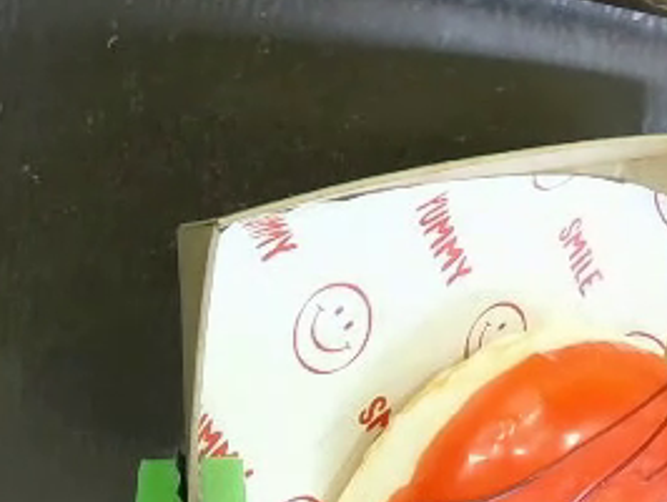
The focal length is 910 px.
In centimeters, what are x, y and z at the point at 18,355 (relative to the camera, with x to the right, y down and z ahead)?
(-7.6, 2.6, 21.1)

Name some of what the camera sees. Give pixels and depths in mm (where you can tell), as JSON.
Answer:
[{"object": "red donut", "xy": [542, 490], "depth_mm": 162}, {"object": "donut box", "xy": [254, 242]}]

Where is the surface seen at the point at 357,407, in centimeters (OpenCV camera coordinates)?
(0.5, 2.8, 16.4)

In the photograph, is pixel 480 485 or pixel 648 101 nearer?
pixel 480 485

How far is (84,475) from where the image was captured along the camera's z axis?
226mm

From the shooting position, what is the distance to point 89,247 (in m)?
0.20

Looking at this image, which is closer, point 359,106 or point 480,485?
point 480,485

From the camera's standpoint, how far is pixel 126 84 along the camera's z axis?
193 millimetres

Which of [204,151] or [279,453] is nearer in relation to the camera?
[279,453]

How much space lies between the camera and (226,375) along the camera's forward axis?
0.15m

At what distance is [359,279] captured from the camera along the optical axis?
15.6cm

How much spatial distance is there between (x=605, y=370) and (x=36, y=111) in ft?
0.43

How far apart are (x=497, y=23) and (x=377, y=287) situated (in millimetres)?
80

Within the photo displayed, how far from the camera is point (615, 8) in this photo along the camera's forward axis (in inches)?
8.19

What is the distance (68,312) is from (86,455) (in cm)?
4.1

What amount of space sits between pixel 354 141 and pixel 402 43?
0.03 metres

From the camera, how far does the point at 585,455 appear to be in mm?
166

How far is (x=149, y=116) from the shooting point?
0.20 m
